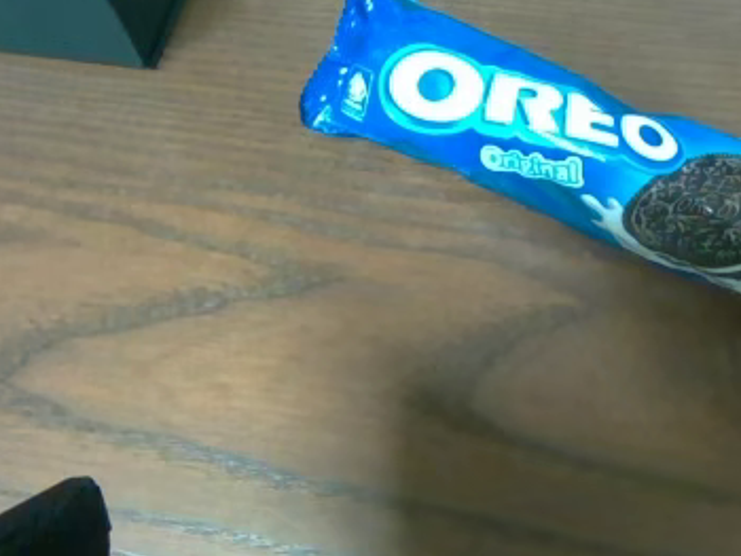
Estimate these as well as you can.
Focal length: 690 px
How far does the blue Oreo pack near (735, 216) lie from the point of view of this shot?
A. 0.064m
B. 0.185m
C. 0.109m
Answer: B
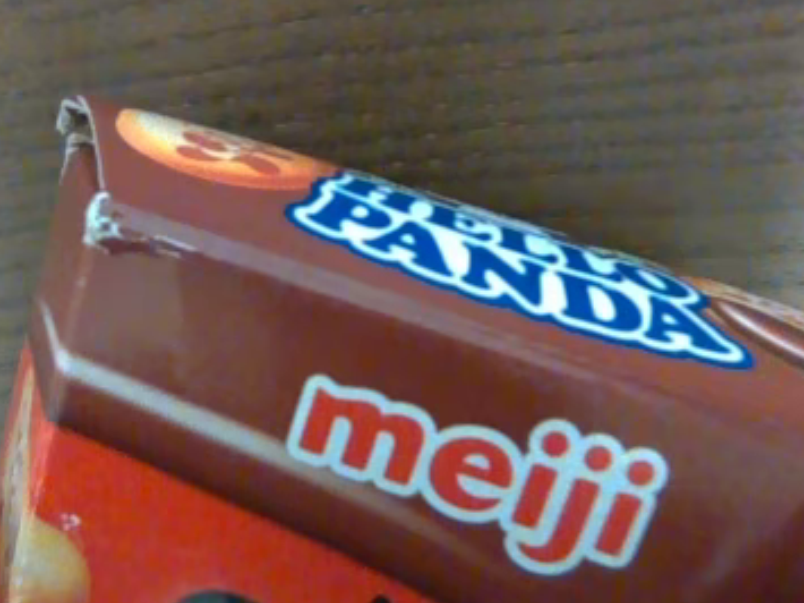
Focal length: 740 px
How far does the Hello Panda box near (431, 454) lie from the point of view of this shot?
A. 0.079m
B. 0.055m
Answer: B
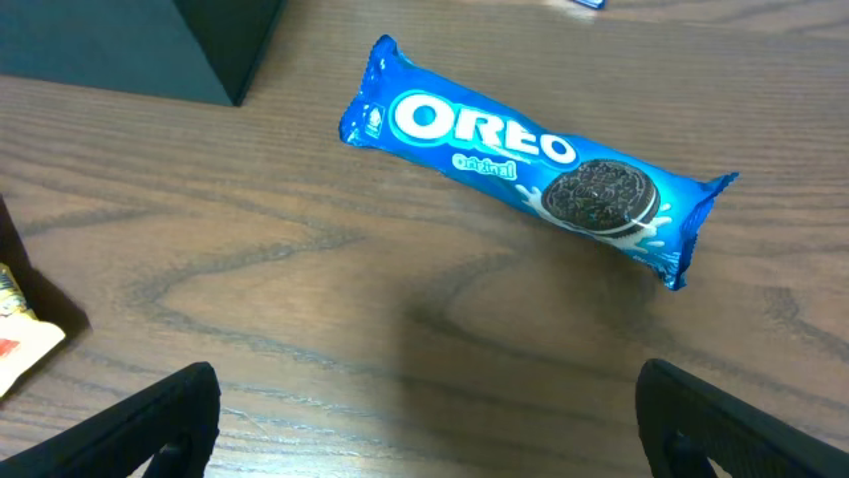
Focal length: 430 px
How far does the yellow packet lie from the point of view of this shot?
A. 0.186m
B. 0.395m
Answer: A
